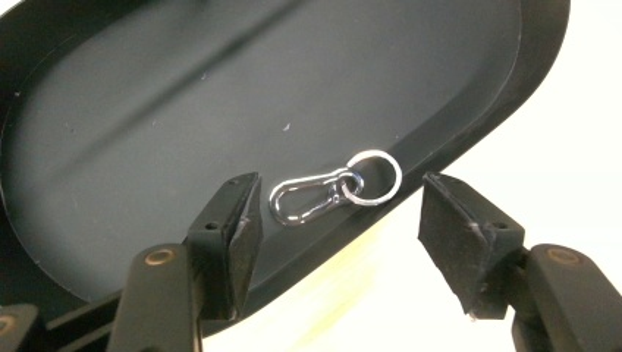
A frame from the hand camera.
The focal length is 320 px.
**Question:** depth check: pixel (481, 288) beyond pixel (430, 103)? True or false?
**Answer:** false

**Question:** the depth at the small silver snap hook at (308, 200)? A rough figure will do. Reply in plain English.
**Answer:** It's roughly 163 millimetres from the lens.

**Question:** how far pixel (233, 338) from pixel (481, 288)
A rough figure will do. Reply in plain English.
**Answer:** roughly 127 millimetres

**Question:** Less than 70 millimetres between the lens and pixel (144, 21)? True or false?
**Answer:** false

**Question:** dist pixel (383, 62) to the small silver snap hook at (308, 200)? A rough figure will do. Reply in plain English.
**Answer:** Approximately 84 millimetres.

